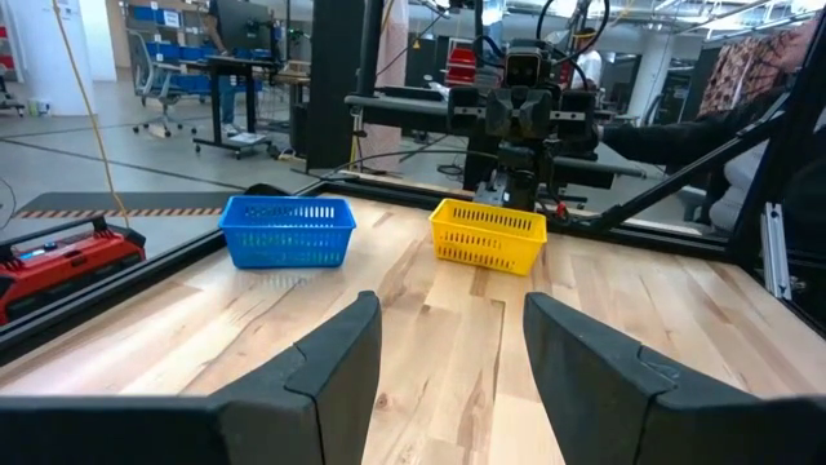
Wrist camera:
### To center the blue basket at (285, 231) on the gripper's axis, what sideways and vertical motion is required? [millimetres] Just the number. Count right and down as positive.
(-159, 100)

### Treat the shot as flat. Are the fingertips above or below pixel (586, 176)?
Below.

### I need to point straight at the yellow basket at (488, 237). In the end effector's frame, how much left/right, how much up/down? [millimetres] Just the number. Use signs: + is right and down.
(80, 127)

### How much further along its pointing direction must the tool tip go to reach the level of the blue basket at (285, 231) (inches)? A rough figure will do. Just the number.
14

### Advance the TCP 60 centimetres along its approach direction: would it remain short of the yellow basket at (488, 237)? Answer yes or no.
No.

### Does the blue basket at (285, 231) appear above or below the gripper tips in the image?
Above.

